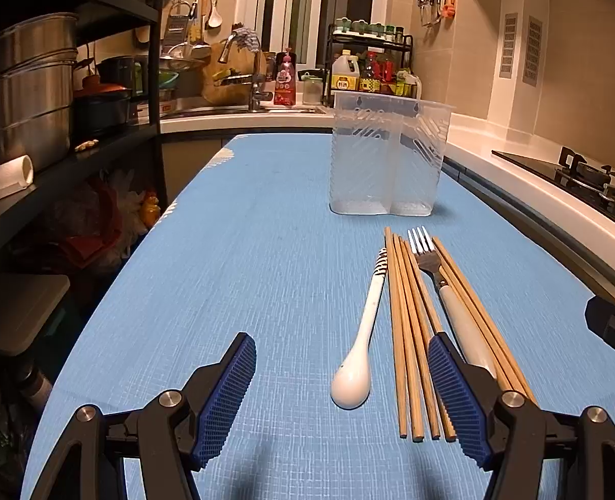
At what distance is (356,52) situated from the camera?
1.25 meters

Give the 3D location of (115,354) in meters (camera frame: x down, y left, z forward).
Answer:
(0.071, 0.136, 0.180)

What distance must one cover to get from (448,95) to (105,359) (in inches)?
50.05

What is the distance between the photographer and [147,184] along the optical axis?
0.96 meters

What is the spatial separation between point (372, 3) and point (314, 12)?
1.012 feet

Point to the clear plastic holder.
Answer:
[386, 156]

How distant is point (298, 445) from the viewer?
13.8 centimetres

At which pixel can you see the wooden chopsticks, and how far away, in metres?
[412,332], 0.209 metres

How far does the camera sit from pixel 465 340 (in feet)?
0.62

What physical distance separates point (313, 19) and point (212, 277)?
157.0 centimetres

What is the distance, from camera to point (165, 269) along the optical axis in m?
0.27

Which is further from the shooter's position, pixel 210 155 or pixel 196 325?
pixel 210 155

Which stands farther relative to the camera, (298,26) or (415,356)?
(298,26)

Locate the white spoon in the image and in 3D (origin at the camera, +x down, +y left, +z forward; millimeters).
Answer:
(361, 350), at (62, -32, 183)

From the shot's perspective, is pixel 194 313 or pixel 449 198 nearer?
pixel 194 313

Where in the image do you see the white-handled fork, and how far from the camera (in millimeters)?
(445, 293), 234 millimeters

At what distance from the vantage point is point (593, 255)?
0.29m

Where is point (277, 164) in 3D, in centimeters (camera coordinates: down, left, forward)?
(-16.2, 5.9, 58.1)

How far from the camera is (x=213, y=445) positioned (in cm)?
7.1

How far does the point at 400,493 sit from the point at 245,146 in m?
0.72

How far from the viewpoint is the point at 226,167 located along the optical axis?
565mm
